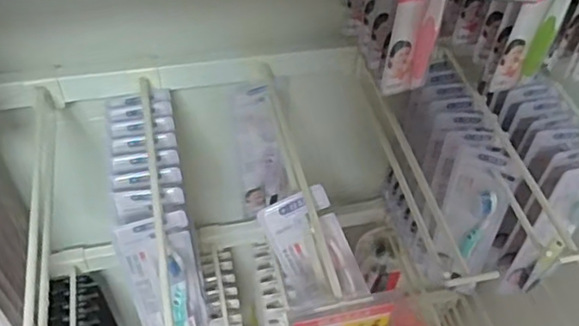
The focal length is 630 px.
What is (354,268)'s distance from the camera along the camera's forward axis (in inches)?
21.08

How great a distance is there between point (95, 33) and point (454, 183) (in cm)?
35.7

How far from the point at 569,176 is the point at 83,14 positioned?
455 mm

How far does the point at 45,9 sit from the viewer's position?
1.862ft

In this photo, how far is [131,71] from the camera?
0.589 m

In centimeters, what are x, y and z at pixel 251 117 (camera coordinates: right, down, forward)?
(-3.7, -4.5, 63.9)

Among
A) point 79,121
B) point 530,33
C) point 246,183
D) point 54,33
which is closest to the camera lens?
point 530,33

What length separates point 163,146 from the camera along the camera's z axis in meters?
0.563

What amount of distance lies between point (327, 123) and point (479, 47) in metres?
0.231

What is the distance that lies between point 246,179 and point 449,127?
246 mm

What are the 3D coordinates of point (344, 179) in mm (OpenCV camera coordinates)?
(71, 22, 792)

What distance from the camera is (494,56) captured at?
1.715 ft

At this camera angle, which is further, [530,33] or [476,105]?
[476,105]

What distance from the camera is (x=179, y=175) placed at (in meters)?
0.532

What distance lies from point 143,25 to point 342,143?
0.896ft

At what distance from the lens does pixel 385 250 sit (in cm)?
87.4

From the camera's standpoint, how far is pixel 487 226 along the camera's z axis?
0.598m

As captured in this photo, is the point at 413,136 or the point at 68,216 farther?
the point at 68,216

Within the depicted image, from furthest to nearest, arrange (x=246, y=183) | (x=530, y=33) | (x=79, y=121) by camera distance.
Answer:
(x=246, y=183) > (x=79, y=121) > (x=530, y=33)

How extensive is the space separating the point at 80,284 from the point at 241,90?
34.5 centimetres

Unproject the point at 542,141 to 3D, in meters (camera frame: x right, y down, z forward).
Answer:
(0.237, -0.020, 0.578)

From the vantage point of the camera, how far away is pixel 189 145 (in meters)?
0.748
